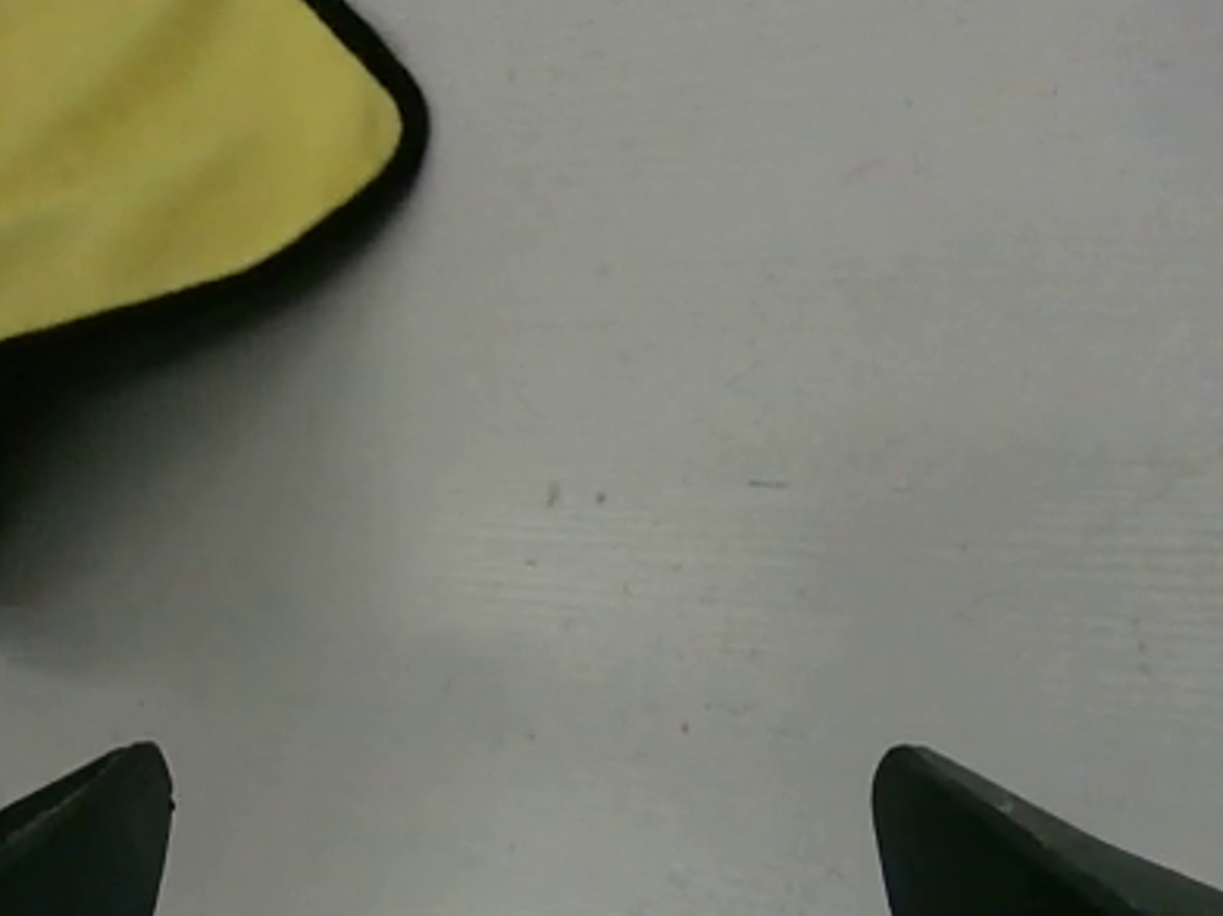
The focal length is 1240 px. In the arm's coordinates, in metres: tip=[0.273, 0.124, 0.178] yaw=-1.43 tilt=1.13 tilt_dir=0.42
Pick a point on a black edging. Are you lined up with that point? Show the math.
Black edging: pixel (376, 198)
Spot straight below the gripper: (887, 811)
Offset right in the picture ≈ -0.145 m
Offset up in the picture ≈ 0.193 m
Picture right, in the arm's axes = (cos(yaw), sin(yaw)) = (cos(-1.43), sin(-1.43)) = (0.140, -0.990)
Picture up, in the arm's axes = (-sin(yaw), cos(yaw)) = (0.990, 0.140)
Move = offset right × picture right + offset up × picture up = -0.145 × (0.140, -0.990) + 0.193 × (0.990, 0.140) = (0.171, 0.171) m
New position = tip + move = (0.273, 0.124) + (0.171, 0.171) = (0.444, 0.295) m
Distance to move = √(0.171² + 0.171²) = 0.242 m
Lined up (within 0.02 m)? 0.242 ≥ 0.02, so no
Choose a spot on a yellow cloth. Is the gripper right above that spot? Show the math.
Yellow cloth: pixel (170, 120)
Spot straight below the gripper: (887, 811)
Offset right in the picture ≈ -0.214 m
Offset up in the picture ≈ 0.230 m
Picture right, in the arm's axes = (cos(yaw), sin(yaw)) = (cos(-1.43), sin(-1.43)) = (0.140, -0.990)
Picture up, in the arm's axes = (-sin(yaw), cos(yaw)) = (0.990, 0.140)
Move = offset right × picture right + offset up × picture up = -0.214 × (0.140, -0.990) + 0.230 × (0.990, 0.140) = (0.198, 0.244) m
New position = tip + move = (0.273, 0.124) + (0.198, 0.244) = (0.471, 0.368) m
Distance to move = √(0.198² + 0.244²) = 0.314 m
Lined up (within 0.02 m)? 0.314 ≥ 0.02, so no
